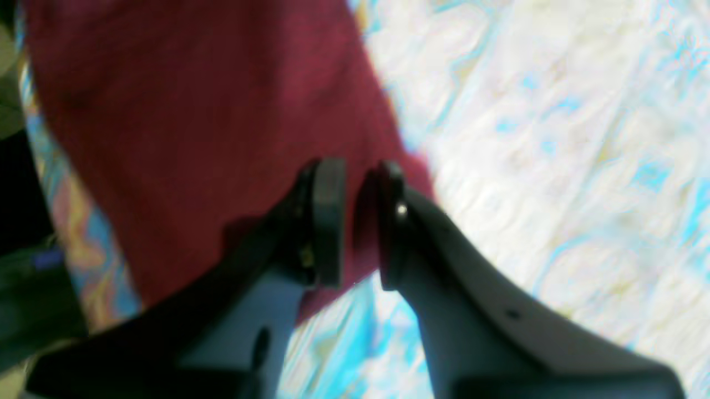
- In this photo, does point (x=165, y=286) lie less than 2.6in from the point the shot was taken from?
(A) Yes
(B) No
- B
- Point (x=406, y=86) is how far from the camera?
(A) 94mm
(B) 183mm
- B
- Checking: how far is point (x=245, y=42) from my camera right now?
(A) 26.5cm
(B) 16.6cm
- B
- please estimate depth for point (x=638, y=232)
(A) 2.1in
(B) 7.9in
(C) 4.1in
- B
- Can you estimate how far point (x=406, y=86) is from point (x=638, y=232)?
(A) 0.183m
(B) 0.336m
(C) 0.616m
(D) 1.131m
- A
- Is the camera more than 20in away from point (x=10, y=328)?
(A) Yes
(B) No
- B
